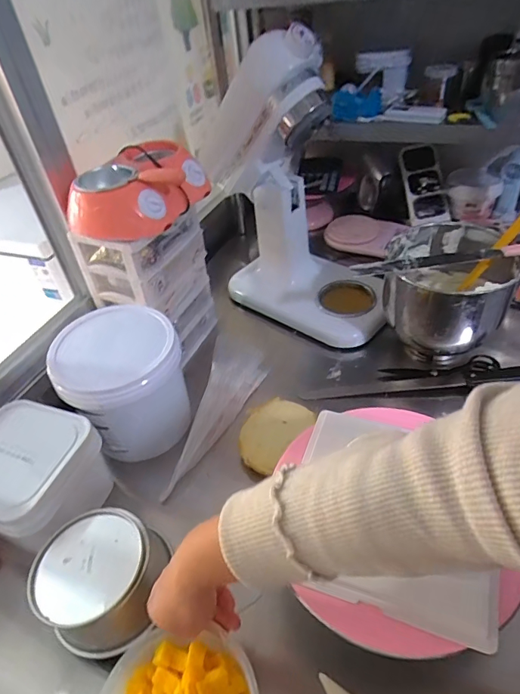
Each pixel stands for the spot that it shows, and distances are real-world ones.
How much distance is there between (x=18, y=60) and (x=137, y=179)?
234 millimetres

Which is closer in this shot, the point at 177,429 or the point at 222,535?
the point at 222,535

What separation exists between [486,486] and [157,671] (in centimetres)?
40.5

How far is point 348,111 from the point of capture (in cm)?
100.9

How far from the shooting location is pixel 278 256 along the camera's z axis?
3.322ft

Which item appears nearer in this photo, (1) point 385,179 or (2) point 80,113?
(2) point 80,113

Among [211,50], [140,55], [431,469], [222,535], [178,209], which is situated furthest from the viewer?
[211,50]

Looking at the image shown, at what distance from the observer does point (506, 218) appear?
45.23 inches

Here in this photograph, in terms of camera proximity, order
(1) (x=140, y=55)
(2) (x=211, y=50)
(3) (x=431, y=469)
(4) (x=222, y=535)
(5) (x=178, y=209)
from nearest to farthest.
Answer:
1. (3) (x=431, y=469)
2. (4) (x=222, y=535)
3. (5) (x=178, y=209)
4. (1) (x=140, y=55)
5. (2) (x=211, y=50)

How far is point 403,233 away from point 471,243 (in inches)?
5.09

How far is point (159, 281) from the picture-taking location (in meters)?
0.776

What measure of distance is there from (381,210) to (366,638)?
1062 mm

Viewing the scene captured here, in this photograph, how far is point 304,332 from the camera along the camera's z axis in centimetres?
92.8

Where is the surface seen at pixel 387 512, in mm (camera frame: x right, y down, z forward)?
(87, 114, 305)

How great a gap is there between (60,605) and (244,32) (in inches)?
53.71

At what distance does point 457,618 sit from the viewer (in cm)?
43.8

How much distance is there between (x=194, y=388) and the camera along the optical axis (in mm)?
1144

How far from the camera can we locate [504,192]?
3.594 ft

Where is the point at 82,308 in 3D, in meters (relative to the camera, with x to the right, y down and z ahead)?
(-0.352, -0.076, 0.884)

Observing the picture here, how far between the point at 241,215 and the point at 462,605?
3.415ft

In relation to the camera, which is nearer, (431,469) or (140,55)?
(431,469)

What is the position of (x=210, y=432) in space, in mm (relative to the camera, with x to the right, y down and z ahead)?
(-85, 145, 761)

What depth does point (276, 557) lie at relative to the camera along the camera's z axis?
1.146 feet
